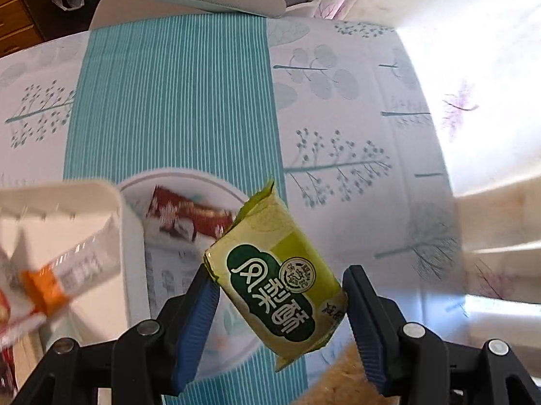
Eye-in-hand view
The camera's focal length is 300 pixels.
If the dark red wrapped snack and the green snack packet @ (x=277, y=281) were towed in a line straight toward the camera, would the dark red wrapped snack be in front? no
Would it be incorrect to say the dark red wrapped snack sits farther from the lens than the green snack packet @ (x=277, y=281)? no
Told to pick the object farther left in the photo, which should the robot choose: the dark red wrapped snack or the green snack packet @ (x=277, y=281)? the dark red wrapped snack
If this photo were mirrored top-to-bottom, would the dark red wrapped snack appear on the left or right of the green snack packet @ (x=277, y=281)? left
